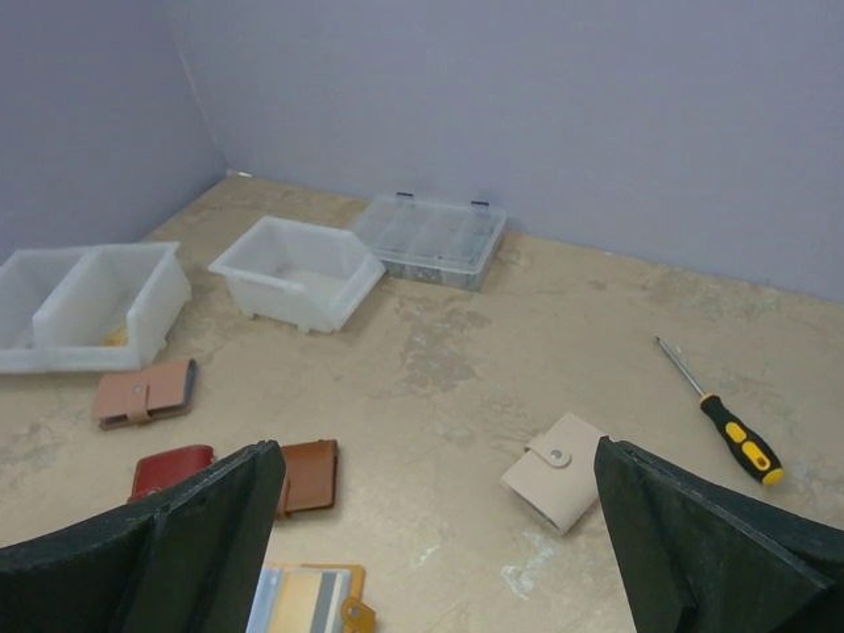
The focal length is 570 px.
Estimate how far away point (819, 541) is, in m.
0.07
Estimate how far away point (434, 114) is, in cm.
76.8
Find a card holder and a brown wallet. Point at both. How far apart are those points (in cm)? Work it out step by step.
Card holder: pixel (550, 478), depth ~ 52.2 cm
Brown wallet: pixel (314, 455), depth ~ 56.8 cm
Offset in the image plane ~ 22.6 cm
Depth offset = 56.8 - 52.2 = 4.6 cm
Total distance = sqrt(offset in the image plane**2 + depth offset**2) = sqrt(22.6**2 + 4.6**2) = 23.1 cm
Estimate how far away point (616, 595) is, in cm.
46.6
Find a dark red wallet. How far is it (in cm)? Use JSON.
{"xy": [162, 468], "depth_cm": 57.2}
